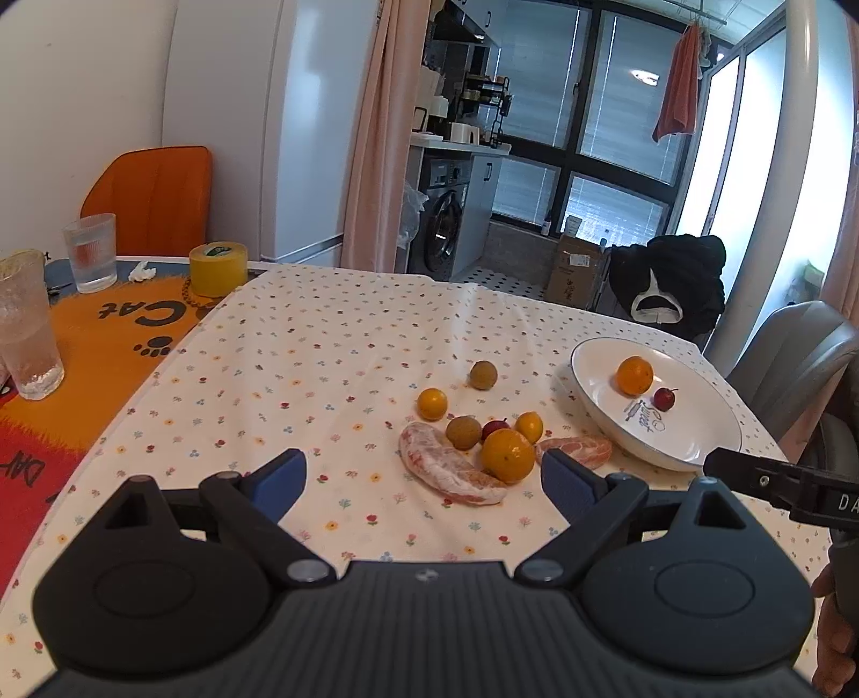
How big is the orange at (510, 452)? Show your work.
True span ≈ 3.4 cm
Opposite edges: (490, 473), (525, 438)
Span in the image = sqrt((525 - 490)^2 + (473 - 438)^2) = 49 px
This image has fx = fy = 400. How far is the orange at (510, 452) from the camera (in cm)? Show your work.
Depth = focal length * true span / span in the image = 400 * 3.4 / 49 = 27.8 cm
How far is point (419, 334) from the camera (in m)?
0.441
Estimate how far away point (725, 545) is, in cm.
5.3
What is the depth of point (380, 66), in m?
0.956
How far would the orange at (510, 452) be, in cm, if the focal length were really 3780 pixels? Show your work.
Depth = focal length * true span / span in the image = 3780 * 3.4 / 49 = 262.3 cm
